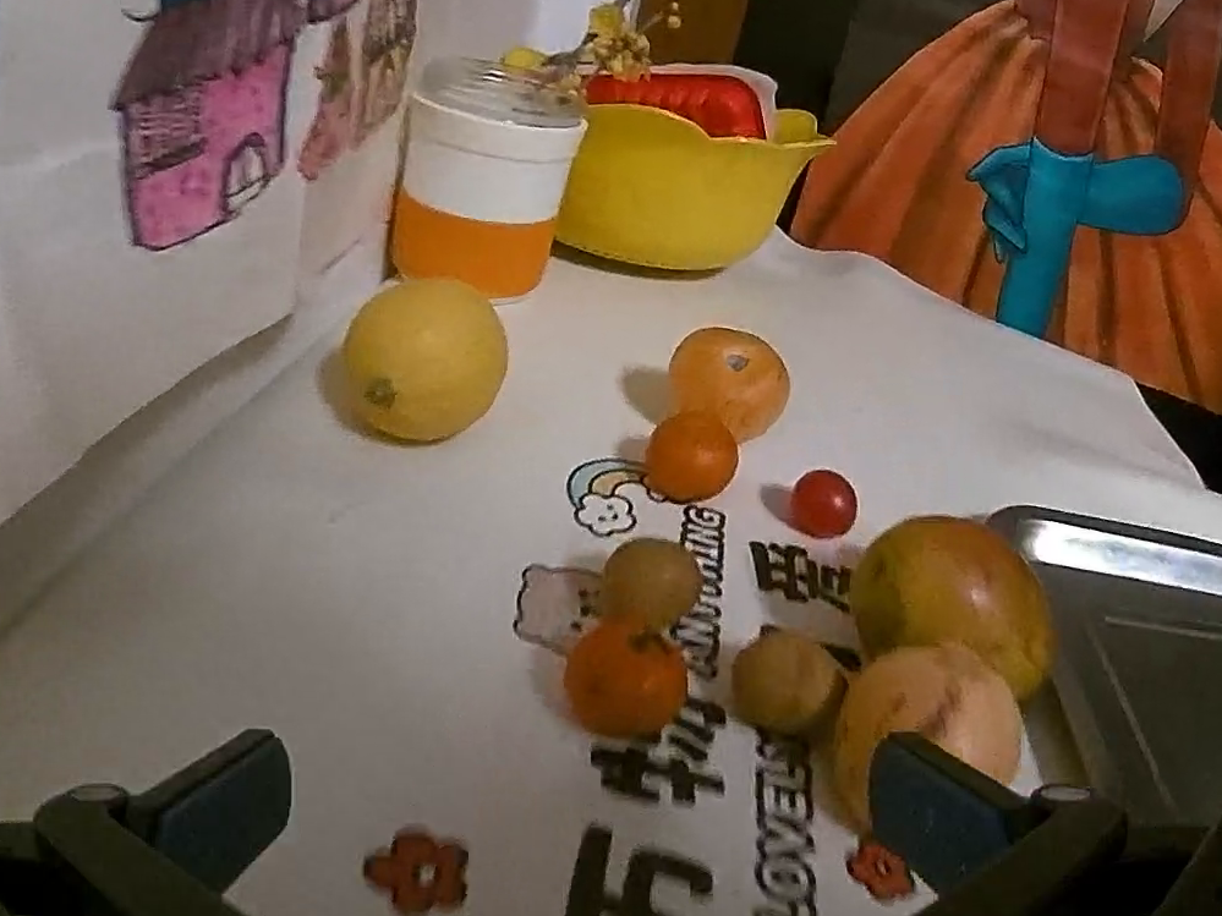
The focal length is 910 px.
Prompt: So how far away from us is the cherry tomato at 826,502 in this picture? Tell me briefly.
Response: About 31.0 cm from the camera.

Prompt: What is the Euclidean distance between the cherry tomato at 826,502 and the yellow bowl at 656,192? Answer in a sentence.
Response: It's about 22.3 cm.

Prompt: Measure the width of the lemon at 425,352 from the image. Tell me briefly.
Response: Close to 5.5 cm.

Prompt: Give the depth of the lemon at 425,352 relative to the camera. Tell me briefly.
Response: Around 28.5 cm.

